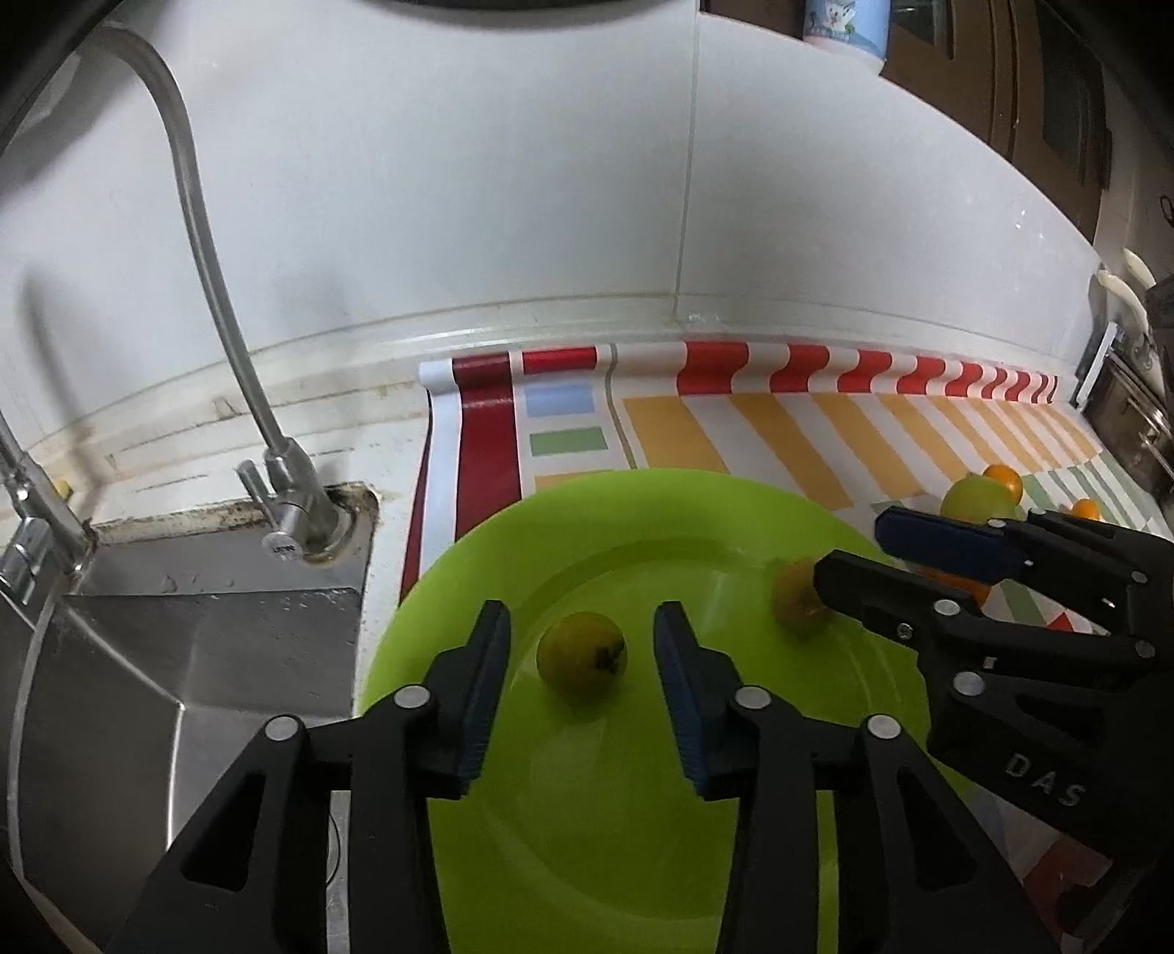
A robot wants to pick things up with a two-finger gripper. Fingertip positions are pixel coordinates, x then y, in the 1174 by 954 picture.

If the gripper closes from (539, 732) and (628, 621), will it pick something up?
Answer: Yes

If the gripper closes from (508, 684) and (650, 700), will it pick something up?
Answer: Yes

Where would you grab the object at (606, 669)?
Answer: [[508, 669], [655, 669]]

